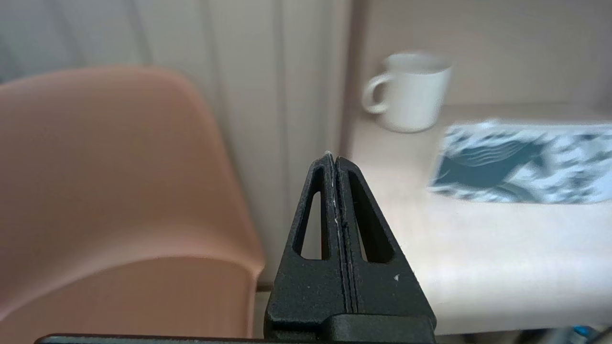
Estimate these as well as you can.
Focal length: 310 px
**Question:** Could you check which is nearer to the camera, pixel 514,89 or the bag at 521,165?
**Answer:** bag at 521,165

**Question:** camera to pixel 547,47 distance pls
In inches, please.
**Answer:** 20.0

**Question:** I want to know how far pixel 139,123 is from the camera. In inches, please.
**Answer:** 18.4

